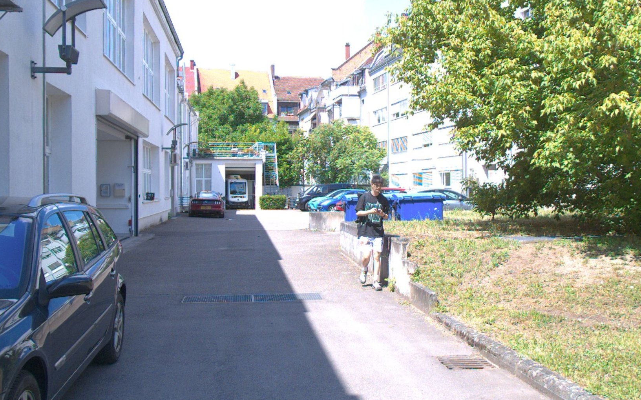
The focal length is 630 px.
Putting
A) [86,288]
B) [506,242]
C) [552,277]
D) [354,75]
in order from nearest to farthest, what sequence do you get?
[86,288] → [552,277] → [506,242] → [354,75]

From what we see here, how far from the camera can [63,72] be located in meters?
12.2

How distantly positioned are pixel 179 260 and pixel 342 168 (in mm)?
41578

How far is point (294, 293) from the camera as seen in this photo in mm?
9956

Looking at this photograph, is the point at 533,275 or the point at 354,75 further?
the point at 354,75

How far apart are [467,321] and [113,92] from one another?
41.9ft

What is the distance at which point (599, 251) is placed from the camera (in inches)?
348

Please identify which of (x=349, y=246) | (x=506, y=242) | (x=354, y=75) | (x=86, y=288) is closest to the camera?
(x=86, y=288)

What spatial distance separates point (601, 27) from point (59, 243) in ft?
21.2

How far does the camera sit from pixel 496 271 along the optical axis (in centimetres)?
866

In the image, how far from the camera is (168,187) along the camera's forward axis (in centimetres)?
3046

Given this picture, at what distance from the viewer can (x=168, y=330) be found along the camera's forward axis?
24.1 ft

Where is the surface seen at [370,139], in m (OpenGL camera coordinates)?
(4.60, 5.35, -58.40)

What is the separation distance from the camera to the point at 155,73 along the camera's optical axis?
1057 inches

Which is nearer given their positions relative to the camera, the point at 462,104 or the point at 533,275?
the point at 533,275

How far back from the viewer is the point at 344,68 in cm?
7748

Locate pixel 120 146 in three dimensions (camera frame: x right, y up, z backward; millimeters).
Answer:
(-6654, 1693, -21028)

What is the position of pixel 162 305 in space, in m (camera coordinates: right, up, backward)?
(-2.24, -1.43, -9.00)

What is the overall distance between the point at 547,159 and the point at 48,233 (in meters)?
7.24

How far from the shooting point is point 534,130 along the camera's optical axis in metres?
10.3

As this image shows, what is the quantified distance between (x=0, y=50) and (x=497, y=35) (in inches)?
287

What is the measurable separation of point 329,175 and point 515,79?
161 feet
